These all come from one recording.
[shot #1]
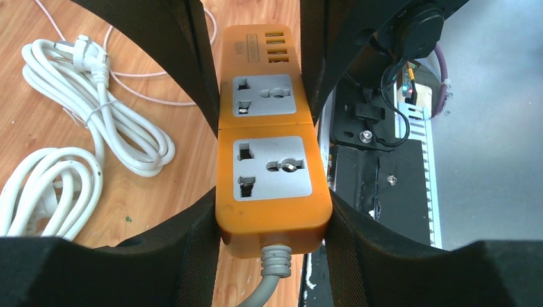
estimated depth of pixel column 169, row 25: 8 centimetres
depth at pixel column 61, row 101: 24 centimetres
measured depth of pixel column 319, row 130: 30 centimetres
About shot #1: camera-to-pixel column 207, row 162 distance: 26 centimetres
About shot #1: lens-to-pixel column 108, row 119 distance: 23 centimetres
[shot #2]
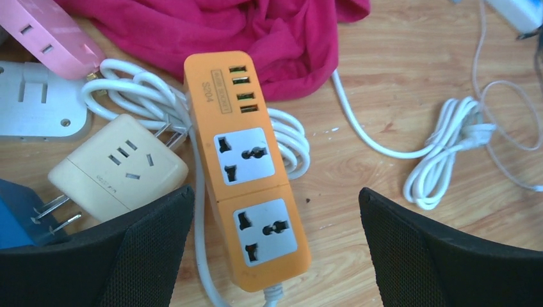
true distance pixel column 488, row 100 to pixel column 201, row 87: 44 centimetres
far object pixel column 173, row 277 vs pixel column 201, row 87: Pixel column 201, row 87
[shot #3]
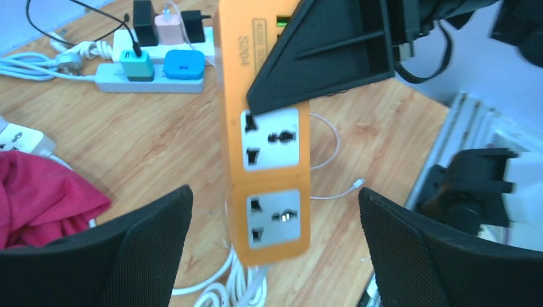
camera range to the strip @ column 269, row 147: 16 centimetres
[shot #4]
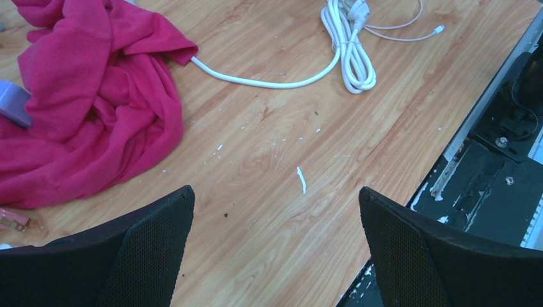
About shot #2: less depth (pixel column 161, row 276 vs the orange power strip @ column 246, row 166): Pixel column 161, row 276
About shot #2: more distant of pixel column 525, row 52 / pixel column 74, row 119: Pixel column 525, row 52
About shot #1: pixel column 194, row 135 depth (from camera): 27 centimetres
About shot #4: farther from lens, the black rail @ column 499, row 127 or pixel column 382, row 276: The black rail @ column 499, row 127
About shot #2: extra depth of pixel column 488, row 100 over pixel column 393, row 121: 8 centimetres
